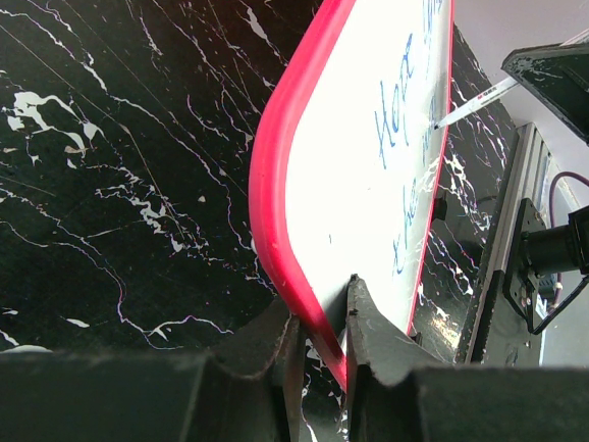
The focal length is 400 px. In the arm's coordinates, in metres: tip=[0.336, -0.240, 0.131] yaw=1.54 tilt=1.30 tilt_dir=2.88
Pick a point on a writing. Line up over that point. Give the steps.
Writing: pixel (390, 127)
Spot straight below the gripper: (193, 323)
Offset right in the picture ≈ 0.024 m
Offset up in the picture ≈ 0.074 m
Picture right, in the arm's axes = (cos(yaw), sin(yaw)) = (cos(1.54), sin(1.54)) = (0.031, 1.000)
Picture up, in the arm's axes = (-sin(yaw), cos(yaw)) = (-1.000, 0.031)
Move = offset right × picture right + offset up × picture up = 0.024 × (0.031, 1.000) + 0.074 × (-1.000, 0.031) = (-0.073, 0.026) m
Target = tip + move = (0.336, -0.240) + (-0.073, 0.026) = (0.263, -0.214) m
Distance to move = √((-0.073)² + 0.026²) = 0.077 m
Lined up to begin with (within 0.02 m)? 0.077 ≥ 0.02, so no
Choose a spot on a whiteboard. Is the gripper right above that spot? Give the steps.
Whiteboard: pixel (344, 173)
Spot straight below the gripper: (193, 323)
Offset right in the picture ≈ -0.018 m, ignoring height (the point only appears right of the landing spot because of the viewpoint)
Offset up in the picture ≈ 0.028 m
Picture right, in the arm's axes = (cos(yaw), sin(yaw)) = (cos(1.54), sin(1.54)) = (0.031, 1.000)
Picture up, in the arm's axes = (-sin(yaw), cos(yaw)) = (-1.000, 0.031)
Move = offset right × picture right + offset up × picture up = -0.018 × (0.031, 1.000) + 0.028 × (-1.000, 0.031) = (-0.029, -0.017) m
Target = tip + move = (0.336, -0.240) + (-0.029, -0.017) = (0.307, -0.257) m
Distance to move = √((-0.029)² + (-0.017)²) = 0.034 m
Lined up (within 0.02 m)? 0.034 ≥ 0.02, so no
